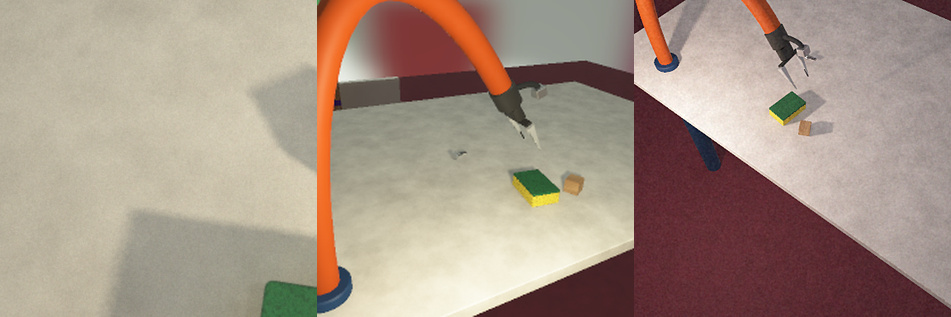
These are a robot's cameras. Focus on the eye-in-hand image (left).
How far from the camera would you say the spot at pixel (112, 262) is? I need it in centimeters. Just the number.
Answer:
24.1
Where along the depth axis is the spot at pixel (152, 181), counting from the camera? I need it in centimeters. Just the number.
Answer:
25.2
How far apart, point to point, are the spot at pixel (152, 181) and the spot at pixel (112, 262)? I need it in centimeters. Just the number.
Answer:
4.9
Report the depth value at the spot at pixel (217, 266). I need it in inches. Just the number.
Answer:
8.9
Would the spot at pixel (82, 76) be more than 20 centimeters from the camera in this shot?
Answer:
yep
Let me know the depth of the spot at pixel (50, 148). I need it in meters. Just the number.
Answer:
0.274
